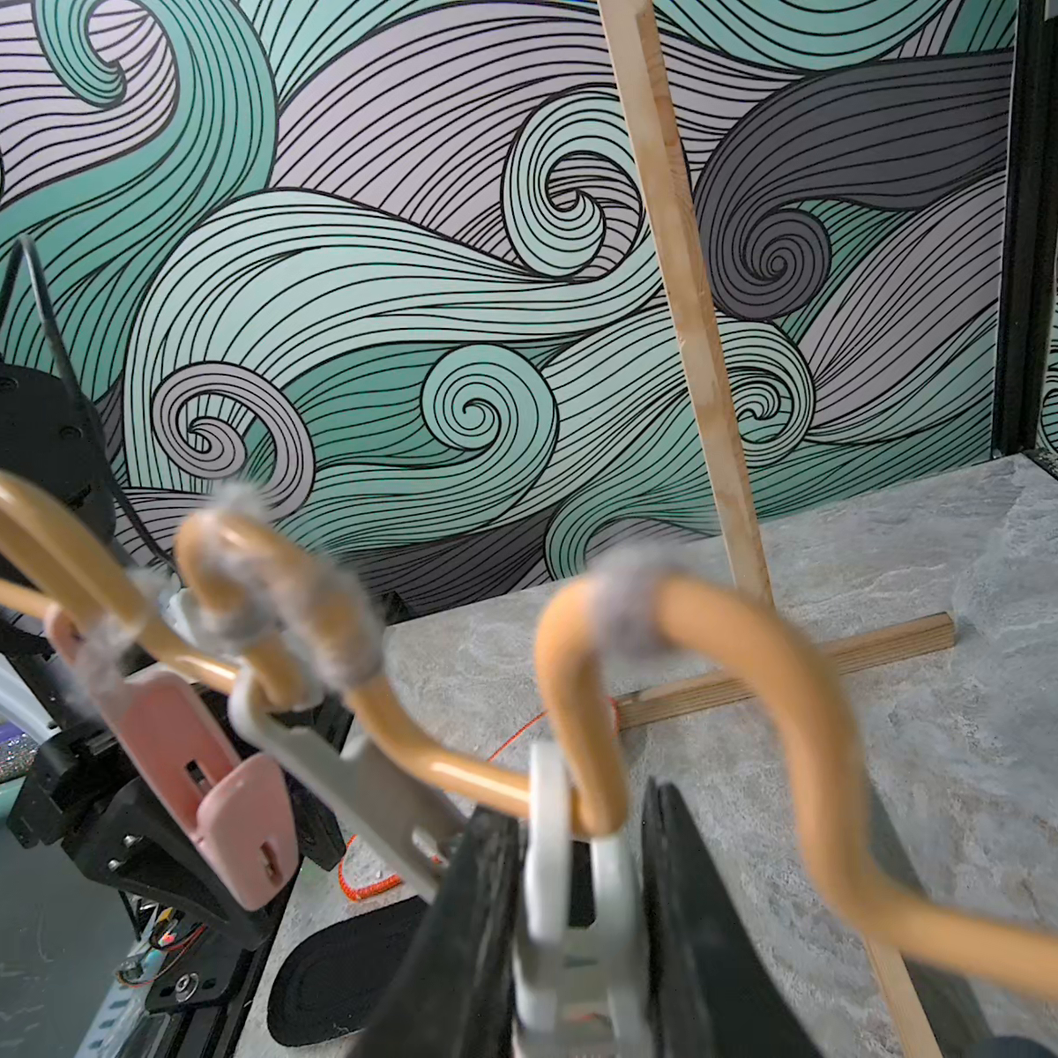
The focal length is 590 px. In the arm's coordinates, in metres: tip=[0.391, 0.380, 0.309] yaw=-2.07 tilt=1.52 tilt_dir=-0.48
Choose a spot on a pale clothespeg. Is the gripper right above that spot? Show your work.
Pale clothespeg: at (557, 927)
Spot straight below the gripper: (573, 862)
Offset right in the picture ~ 0.001 m
Offset up in the picture ~ -0.015 m
Picture right, in the arm's axes = (cos(yaw), sin(yaw)) = (cos(-2.07), sin(-2.07)) = (-0.479, -0.878)
Picture up, in the arm's axes = (-sin(yaw), cos(yaw)) = (0.878, -0.479)
Move = offset right * picture right + offset up * picture up = 0.001 * (-0.479, -0.878) + (-0.015) * (0.878, -0.479) = (-0.014, 0.006) m
Goal = tip + move = (0.391, 0.380) + (-0.014, 0.006) = (0.377, 0.386) m
Length of the move = sqrt((-0.014)**2 + 0.006**2) = 0.015 m
Lined up (within 0.02 m)? 0.015 < 0.02, so yes
